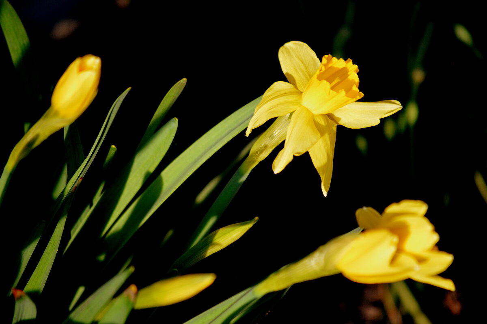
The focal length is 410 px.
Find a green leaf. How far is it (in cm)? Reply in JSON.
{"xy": [65, 204], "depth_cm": 17.6}
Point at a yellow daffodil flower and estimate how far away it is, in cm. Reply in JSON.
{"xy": [374, 251], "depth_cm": 13.8}
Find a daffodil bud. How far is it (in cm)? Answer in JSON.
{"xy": [61, 104], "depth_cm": 14.4}
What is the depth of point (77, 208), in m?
0.210
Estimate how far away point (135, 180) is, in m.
0.187
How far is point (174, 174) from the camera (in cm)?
19.0
